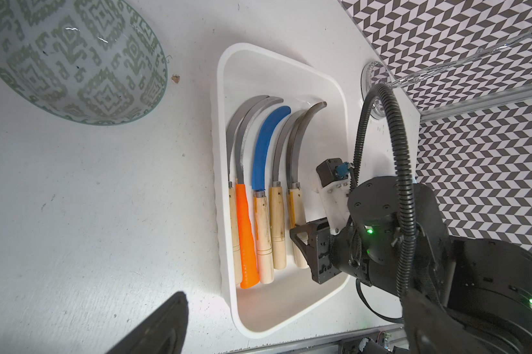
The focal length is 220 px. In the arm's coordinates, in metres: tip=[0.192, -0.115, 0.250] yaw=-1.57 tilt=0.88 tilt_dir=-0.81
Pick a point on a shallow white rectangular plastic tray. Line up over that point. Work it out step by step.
Shallow white rectangular plastic tray: at (278, 309)
Spot straight below the gripper: (157, 229)
Offset right in the picture ≈ 0.151 m
Offset up in the picture ≈ -0.118 m
Picture right, in the arm's axes = (cos(yaw), sin(yaw)) = (cos(-1.57), sin(-1.57)) = (0.001, -1.000)
Picture up, in the arm's axes = (-sin(yaw), cos(yaw)) = (1.000, 0.001)
Move = offset right × picture right + offset up × picture up = 0.151 × (0.001, -1.000) + (-0.118) × (1.000, 0.001) = (-0.118, -0.151) m
New position = tip + move = (0.192, -0.115) + (-0.118, -0.151) = (0.074, -0.266) m
Length of the move = √((-0.118)² + (-0.151)²) = 0.192 m
Already lined up (within 0.02 m)? 0.192 ≥ 0.02, so no
